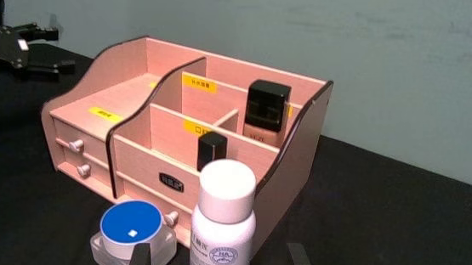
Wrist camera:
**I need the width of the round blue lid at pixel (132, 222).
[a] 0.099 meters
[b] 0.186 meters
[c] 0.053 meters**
[c] 0.053 meters

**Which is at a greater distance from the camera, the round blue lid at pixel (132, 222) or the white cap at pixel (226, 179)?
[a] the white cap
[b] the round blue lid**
[b] the round blue lid

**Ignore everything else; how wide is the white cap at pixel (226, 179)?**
0.032 meters.

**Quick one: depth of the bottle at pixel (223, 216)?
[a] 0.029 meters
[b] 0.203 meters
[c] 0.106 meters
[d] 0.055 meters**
[b] 0.203 meters

